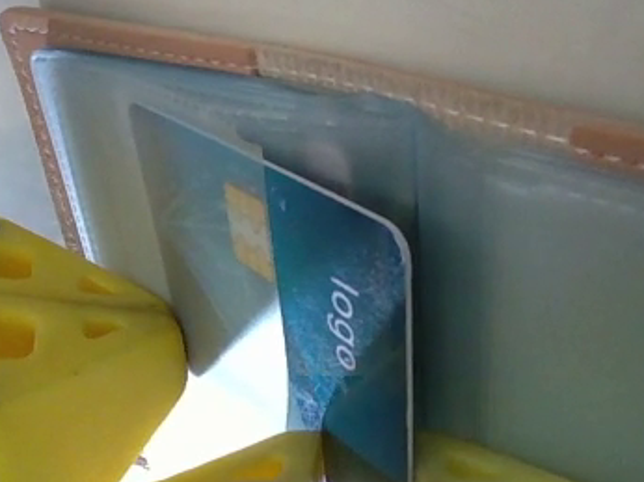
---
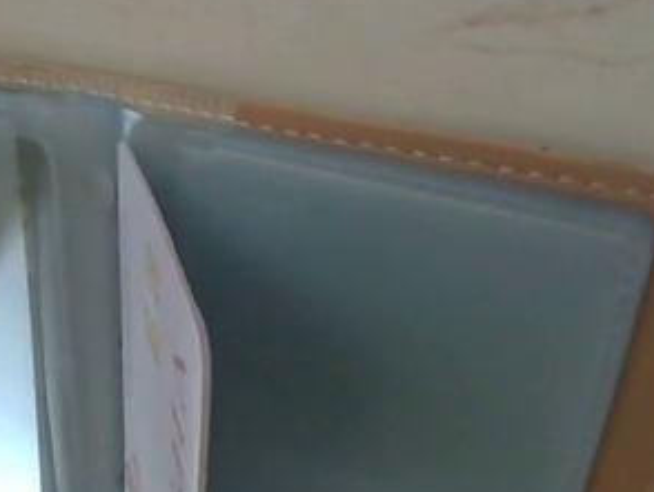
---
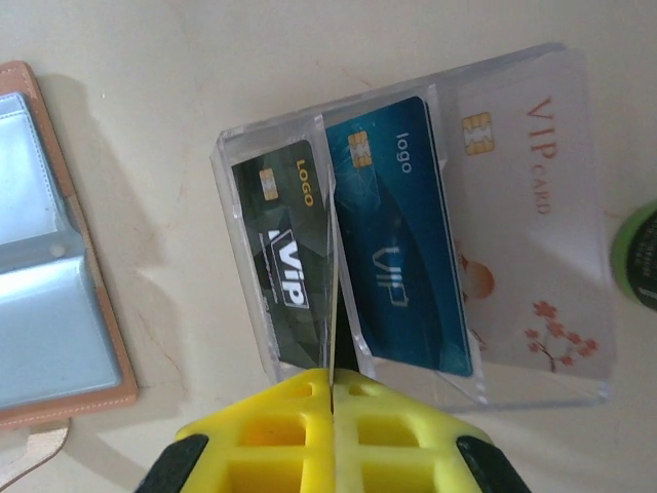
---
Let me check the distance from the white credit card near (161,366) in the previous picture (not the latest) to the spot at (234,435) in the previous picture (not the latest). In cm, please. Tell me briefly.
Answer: That's roughly 3.0 cm.
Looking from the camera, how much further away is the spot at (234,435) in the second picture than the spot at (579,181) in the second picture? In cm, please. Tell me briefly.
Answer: Something like 2.7 cm.
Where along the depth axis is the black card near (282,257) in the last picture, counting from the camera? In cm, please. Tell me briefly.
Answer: It's about 15.1 cm away.
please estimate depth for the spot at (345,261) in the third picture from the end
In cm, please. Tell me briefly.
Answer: Approximately 8.1 cm.
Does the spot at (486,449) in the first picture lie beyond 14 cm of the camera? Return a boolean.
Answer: false
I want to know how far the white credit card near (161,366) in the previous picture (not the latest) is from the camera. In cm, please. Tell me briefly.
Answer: 9.6 cm or so.
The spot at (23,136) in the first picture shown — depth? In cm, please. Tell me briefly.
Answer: 14.9 cm, roughly.
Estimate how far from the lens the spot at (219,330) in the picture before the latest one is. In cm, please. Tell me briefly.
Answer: 11.7 cm or so.
